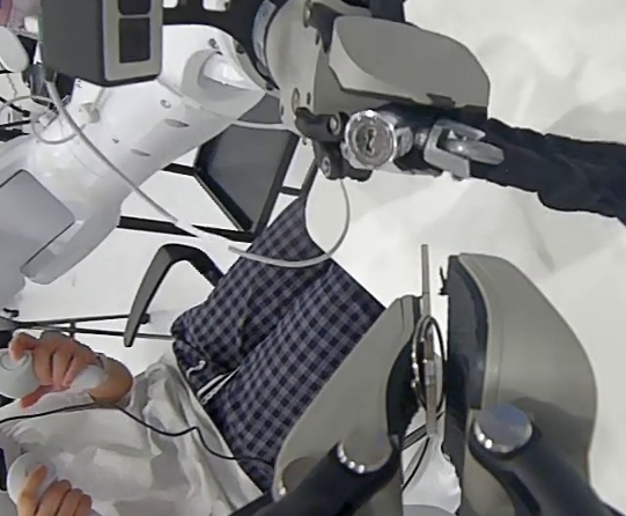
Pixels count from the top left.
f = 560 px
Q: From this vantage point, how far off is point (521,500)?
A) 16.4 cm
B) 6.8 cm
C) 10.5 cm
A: B
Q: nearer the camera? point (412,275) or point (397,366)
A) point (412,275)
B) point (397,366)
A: B
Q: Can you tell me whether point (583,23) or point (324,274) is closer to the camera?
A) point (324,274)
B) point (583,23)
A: B
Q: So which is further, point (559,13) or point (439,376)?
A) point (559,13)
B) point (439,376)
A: A
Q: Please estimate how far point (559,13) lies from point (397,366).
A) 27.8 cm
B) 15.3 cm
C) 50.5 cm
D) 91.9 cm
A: C
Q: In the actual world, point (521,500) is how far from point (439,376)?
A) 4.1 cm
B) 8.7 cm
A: A
